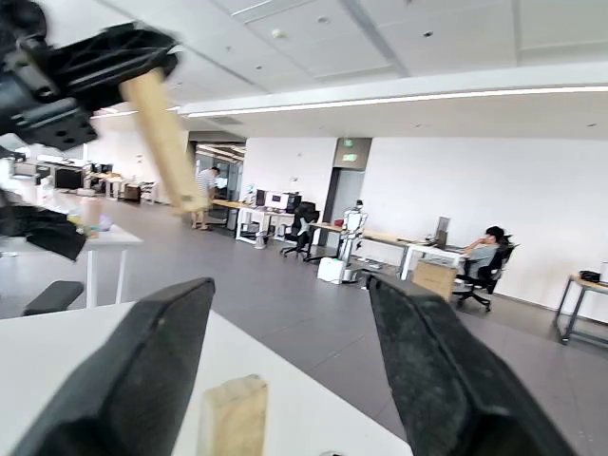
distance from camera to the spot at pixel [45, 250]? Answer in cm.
96.8cm.
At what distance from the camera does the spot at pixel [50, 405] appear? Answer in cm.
5.2cm.
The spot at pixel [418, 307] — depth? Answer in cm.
6.9cm.
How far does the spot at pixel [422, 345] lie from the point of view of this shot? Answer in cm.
6.5cm.
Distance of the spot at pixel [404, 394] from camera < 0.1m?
Yes.
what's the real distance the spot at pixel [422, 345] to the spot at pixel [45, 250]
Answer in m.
1.263m.
